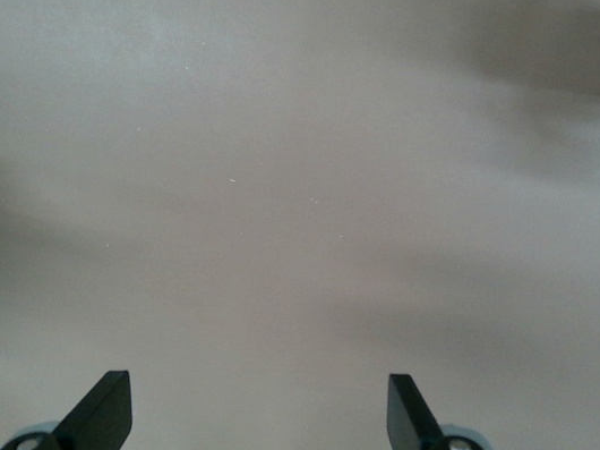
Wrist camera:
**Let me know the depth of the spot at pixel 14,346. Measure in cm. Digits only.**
60.5

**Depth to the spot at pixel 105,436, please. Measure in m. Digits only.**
0.129

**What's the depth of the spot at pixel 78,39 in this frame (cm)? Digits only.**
51.3

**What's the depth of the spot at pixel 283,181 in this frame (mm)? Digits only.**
546

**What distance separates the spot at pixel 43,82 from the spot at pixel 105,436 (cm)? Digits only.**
52.7

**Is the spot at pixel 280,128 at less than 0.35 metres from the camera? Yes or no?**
no

